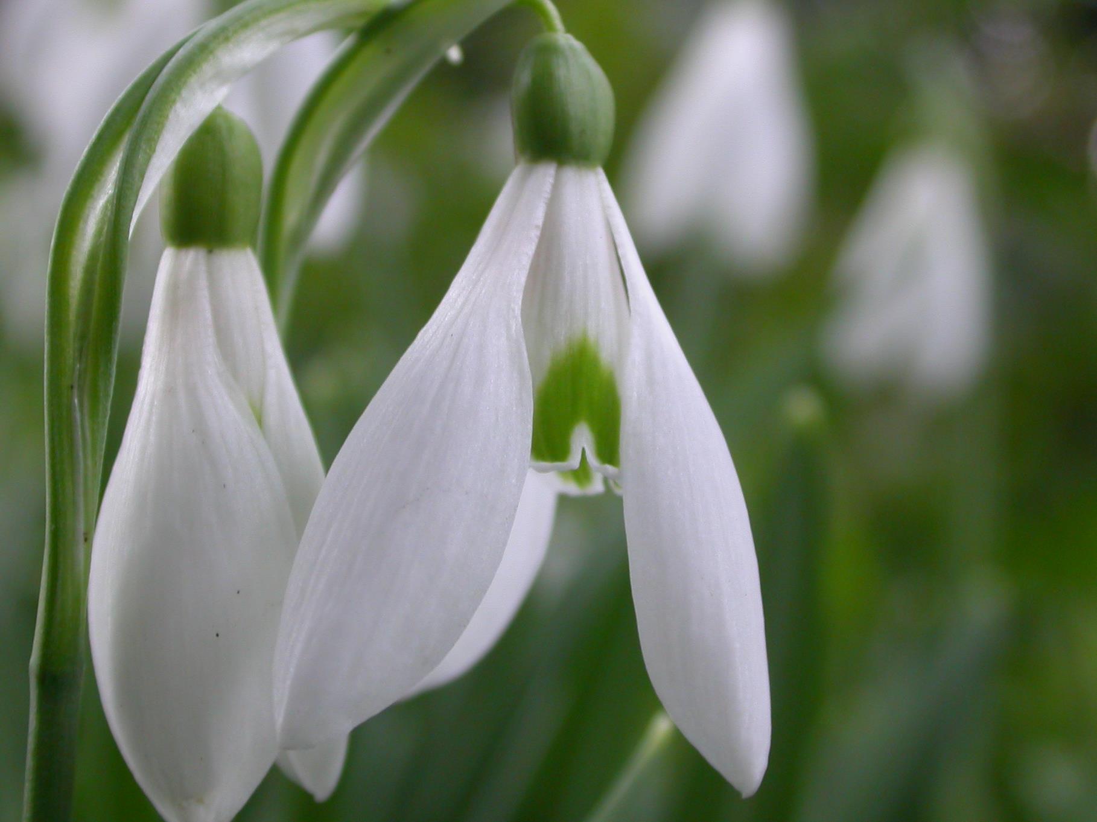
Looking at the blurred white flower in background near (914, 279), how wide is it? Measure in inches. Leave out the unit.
0.6
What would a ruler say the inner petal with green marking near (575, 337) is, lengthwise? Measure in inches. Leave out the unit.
0.5
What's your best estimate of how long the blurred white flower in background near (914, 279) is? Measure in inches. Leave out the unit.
1.0
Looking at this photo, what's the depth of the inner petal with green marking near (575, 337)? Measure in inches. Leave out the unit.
2.8
